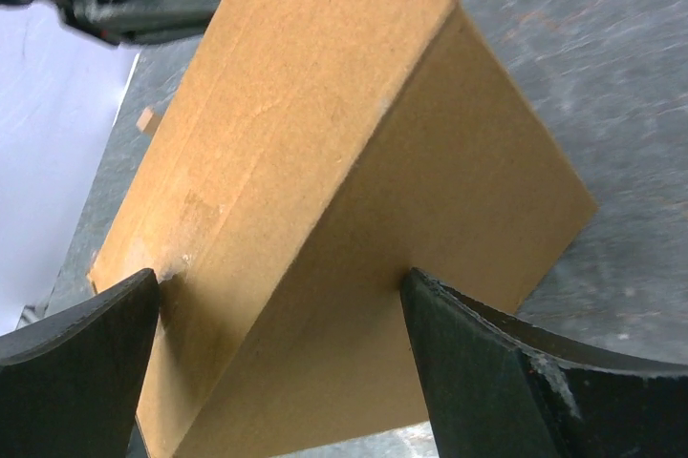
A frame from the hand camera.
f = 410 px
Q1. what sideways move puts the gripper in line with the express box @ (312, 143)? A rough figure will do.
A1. right 9mm

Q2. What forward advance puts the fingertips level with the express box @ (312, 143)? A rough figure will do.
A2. approximately 9mm

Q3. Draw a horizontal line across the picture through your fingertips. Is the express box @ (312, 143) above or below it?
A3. above

